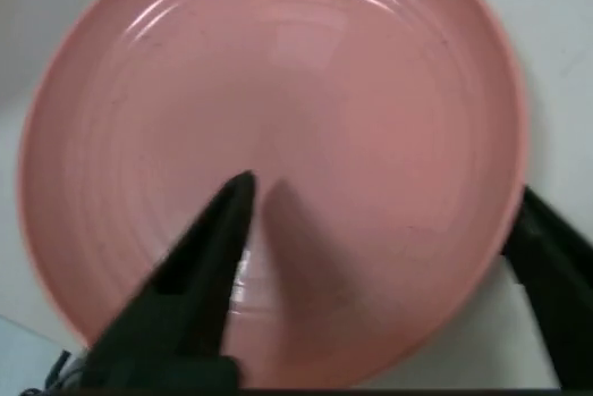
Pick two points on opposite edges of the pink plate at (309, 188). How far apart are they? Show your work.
Real span ≈ 16.8 cm
Endpoints: (18, 188), (521, 188)
Apparent span = 521 − 18 = 503 px
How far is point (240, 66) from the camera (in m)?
0.147
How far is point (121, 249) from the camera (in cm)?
13.6
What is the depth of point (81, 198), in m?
0.138
